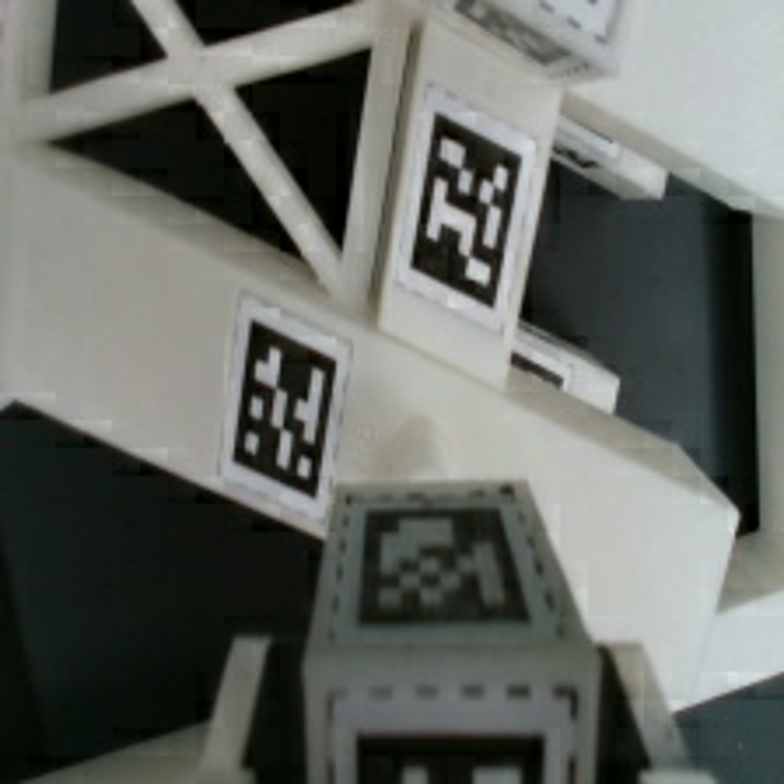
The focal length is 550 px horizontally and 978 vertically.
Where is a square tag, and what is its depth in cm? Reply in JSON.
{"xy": [288, 376], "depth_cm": 13.4}
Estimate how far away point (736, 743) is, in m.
0.265
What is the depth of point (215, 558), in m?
0.241
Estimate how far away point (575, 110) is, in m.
0.137
